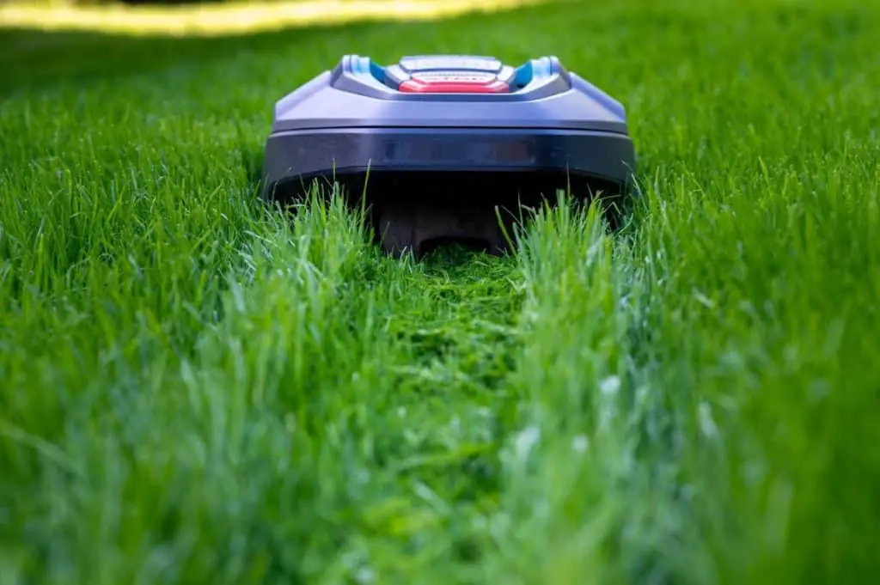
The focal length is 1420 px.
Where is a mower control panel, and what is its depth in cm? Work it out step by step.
Pixel: (452, 74)
Opposite edges: (336, 70), (566, 76)
Apparent size = sqrt((566 - 336)**2 + (76 - 70)**2) = 230 px
Actual size ~ 25.8 cm
Depth = focal length * actual size / apparent size = 1420 * 25.8 / 230 = 159.3 cm
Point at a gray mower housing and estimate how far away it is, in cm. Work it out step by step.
Pixel: (445, 142)
Opposite edges: (265, 144), (630, 139)
Apparent size = sqrt((630 - 265)**2 + (144 - 139)**2) = 365 px
Actual size ~ 38.3 cm
Depth = focal length * actual size / apparent size = 1420 * 38.3 / 365 = 149.0 cm
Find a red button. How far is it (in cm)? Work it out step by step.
Pixel: (453, 83)
Opposite edges: (400, 83), (506, 83)
Apparent size = 506 - 400 = 106 px
Actual size ~ 11.3 cm
Depth = focal length * actual size / apparent size = 1420 * 11.3 / 106 = 151.4 cm
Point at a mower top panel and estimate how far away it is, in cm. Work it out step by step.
Pixel: (449, 97)
Opposite edges: (280, 100), (623, 107)
Apparent size = sqrt((623 - 280)**2 + (107 - 100)**2) = 343 px
Actual size ~ 36.6 cm
Depth = focal length * actual size / apparent size = 1420 * 36.6 / 343 = 151.5 cm
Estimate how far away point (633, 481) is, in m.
1.060
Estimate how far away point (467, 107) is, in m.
1.463
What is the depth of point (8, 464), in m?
1.090
